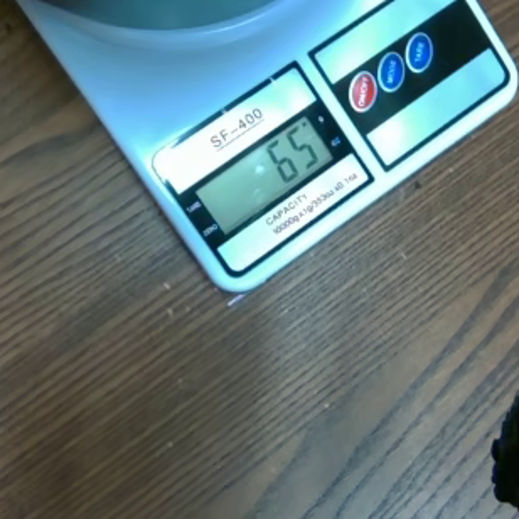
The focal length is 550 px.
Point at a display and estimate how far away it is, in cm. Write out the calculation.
Pixel: (278, 164)
Edges: (210, 212), (319, 136)
Size in the image = sqrt((319 - 210)**2 + (212 - 136)**2) = 133 px
Actual size ~ 5.1 cm
Distance from the camera = focal length * actual size / size in the image = 550 * 5.1 / 133 = 21.1 cm
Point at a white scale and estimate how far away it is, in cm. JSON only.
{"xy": [275, 112], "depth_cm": 20.9}
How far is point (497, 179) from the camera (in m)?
0.236
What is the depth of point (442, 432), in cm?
22.4
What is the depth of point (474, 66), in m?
0.221
